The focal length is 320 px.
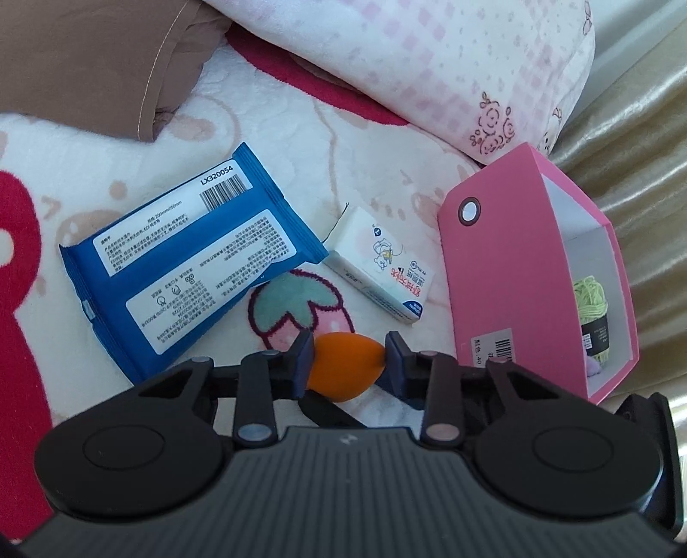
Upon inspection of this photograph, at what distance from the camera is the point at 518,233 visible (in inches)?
8.34

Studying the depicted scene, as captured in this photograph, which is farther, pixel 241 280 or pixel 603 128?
pixel 603 128

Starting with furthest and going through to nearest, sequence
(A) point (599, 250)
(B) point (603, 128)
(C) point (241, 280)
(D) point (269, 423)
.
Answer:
(B) point (603, 128)
(A) point (599, 250)
(C) point (241, 280)
(D) point (269, 423)

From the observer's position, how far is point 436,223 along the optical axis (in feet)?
0.94

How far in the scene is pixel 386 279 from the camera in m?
0.21

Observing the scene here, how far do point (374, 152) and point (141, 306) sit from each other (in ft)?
0.71

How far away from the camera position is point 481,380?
0.291ft

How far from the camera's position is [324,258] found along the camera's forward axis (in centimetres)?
20.1

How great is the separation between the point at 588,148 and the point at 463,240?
559 mm

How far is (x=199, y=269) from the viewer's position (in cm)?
14.6

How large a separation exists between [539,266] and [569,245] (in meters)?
0.30

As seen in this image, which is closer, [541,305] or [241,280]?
[241,280]

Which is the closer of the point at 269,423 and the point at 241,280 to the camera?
the point at 269,423

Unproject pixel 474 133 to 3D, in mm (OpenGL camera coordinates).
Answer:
(148, 152, -330)

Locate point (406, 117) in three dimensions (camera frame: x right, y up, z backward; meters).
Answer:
(0.061, 0.150, -0.299)

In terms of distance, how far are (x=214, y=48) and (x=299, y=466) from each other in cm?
25.4

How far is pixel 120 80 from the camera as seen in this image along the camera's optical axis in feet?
0.44

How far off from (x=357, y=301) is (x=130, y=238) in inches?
5.64

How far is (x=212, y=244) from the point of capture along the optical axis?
0.15 metres

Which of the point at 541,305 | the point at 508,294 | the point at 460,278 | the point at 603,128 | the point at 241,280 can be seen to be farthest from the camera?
the point at 603,128

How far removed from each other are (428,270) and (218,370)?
6.81 inches

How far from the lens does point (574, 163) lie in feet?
1.88

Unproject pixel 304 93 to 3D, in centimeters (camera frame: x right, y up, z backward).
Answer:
(-3.5, 14.3, -24.0)
